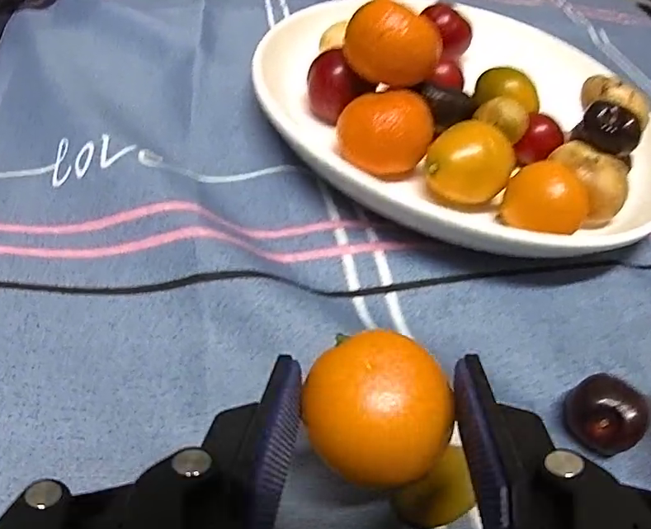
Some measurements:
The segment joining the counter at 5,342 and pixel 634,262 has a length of 29 cm.
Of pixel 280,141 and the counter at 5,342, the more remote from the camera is pixel 280,141.
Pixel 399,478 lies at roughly 11 cm from the camera.
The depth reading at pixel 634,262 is 22 cm.
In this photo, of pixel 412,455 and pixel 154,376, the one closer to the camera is pixel 412,455.
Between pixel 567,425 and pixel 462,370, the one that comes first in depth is pixel 462,370.
